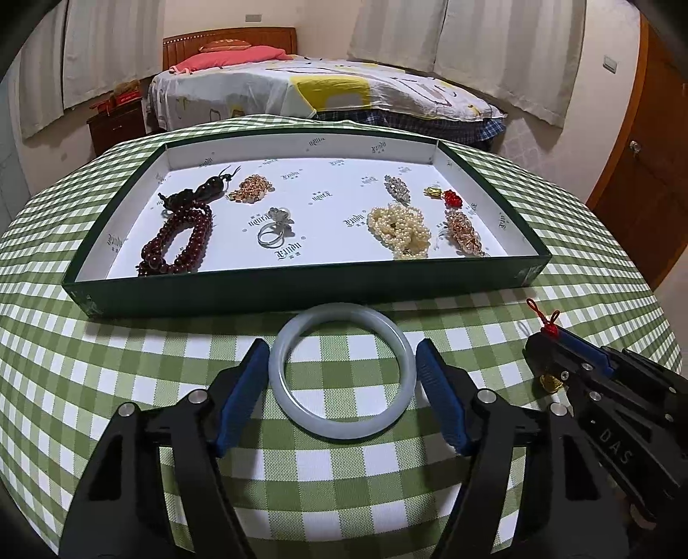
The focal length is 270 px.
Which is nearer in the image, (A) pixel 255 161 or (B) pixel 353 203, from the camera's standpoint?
(B) pixel 353 203

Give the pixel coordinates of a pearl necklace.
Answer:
[399,228]

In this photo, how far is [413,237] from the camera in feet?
0.582

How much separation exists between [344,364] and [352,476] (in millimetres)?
55

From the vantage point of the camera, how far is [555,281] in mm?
190

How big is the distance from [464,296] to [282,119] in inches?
17.10

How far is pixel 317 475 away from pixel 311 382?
0.044 m

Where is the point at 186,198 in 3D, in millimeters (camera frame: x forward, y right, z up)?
(173, -122, 62)

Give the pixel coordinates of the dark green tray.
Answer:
(300, 288)

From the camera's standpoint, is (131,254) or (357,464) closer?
(357,464)

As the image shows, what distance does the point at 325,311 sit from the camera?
135mm

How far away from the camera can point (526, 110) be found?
1.034 meters

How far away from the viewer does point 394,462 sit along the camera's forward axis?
94 mm

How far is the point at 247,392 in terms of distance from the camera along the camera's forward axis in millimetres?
83

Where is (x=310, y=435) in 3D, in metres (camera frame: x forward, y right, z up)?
(0.099, -0.014, -0.068)

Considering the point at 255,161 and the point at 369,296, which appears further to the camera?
the point at 255,161

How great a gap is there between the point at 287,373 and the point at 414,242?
119 mm

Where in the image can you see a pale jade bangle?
[344, 369]

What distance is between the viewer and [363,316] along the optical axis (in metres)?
0.137

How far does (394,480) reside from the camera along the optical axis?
3.46 inches
